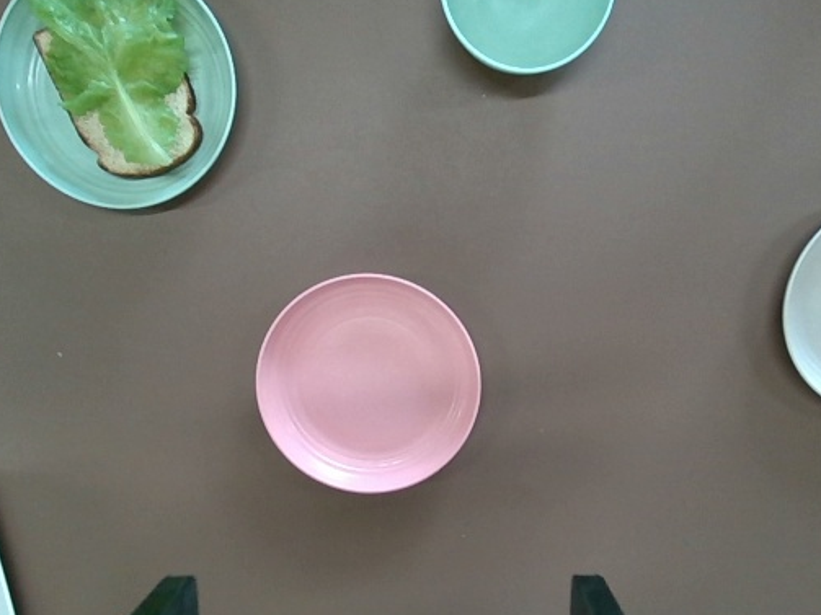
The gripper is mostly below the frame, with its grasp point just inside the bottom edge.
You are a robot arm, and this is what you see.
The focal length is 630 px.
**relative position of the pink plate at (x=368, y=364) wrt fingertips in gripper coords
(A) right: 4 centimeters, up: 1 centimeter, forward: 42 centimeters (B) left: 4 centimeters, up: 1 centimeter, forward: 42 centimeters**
B

